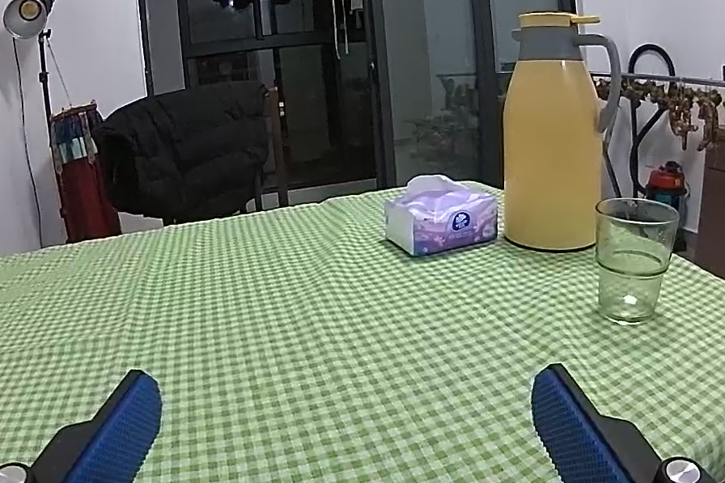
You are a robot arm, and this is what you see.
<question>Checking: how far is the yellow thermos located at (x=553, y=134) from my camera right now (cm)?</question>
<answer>57.3 centimeters</answer>
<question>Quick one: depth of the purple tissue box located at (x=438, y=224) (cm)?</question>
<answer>62.5 centimeters</answer>
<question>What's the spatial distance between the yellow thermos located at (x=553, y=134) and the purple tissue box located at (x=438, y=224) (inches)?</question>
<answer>7.3 inches</answer>
